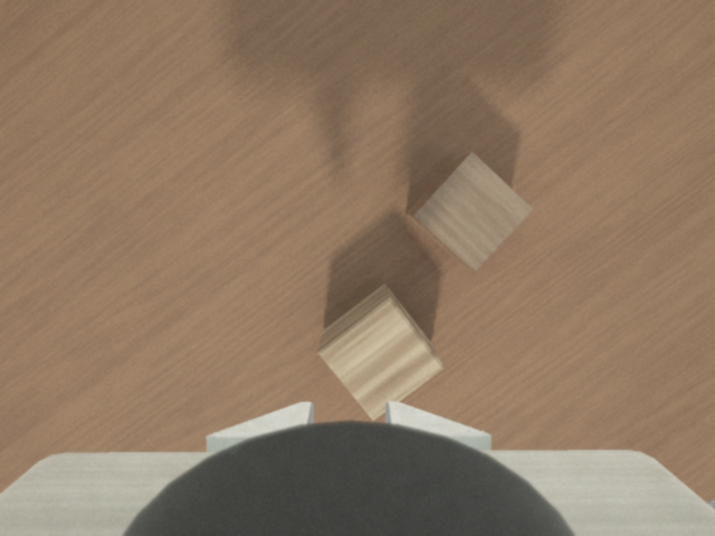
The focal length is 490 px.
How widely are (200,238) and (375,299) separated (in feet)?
0.283

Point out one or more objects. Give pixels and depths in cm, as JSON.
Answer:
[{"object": "cube", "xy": [379, 352], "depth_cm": 19.4}]

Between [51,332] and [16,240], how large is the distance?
4.5cm

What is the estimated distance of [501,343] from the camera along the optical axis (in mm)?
231

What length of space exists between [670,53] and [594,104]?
0.128ft

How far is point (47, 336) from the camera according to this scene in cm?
23.0

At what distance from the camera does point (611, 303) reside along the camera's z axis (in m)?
0.229

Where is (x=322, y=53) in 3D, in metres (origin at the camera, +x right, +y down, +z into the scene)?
(-0.015, -0.094, 0.214)

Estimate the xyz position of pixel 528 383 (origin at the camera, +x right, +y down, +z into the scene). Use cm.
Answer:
(8.2, 5.5, 23.4)

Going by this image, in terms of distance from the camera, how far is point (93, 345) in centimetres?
23.0

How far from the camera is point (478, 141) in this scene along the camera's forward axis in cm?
21.9

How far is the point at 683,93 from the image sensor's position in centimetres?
21.7

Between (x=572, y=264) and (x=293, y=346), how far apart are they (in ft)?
0.446

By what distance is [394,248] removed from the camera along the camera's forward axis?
0.739 ft

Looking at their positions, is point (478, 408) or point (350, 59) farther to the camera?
point (478, 408)

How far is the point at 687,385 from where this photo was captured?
0.234m
